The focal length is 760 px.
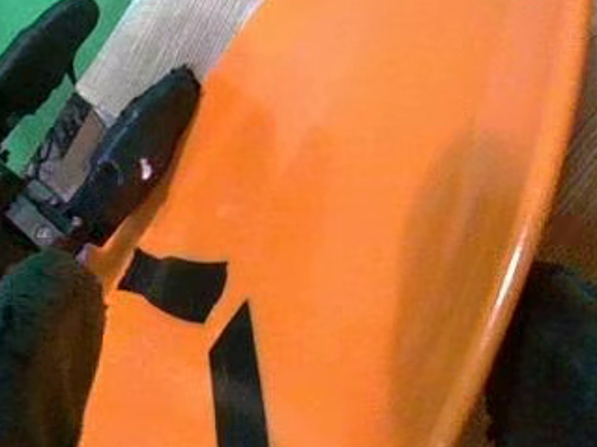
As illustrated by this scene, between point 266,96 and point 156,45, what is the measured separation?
126 millimetres

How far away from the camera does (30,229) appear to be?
26.2 centimetres

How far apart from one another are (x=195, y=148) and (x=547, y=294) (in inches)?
7.76

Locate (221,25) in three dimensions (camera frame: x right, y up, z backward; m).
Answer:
(-0.031, 0.079, -0.298)

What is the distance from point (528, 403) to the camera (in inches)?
3.27

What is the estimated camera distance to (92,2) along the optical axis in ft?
0.972

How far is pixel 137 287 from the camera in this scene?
10.20 inches

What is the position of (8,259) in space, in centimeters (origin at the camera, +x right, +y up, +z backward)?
(-10.4, -1.3, -26.1)

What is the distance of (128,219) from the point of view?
0.938 feet

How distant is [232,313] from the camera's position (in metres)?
0.188

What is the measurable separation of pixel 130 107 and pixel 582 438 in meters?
0.227

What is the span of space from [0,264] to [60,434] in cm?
20.0

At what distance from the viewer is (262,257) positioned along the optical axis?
0.189 meters

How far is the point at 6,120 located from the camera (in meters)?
0.276

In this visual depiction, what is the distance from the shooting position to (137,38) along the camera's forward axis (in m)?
0.357

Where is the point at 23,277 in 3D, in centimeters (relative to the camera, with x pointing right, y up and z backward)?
(-3.2, -0.6, -8.7)

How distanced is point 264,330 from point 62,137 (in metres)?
0.160

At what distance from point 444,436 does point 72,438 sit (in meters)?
0.040
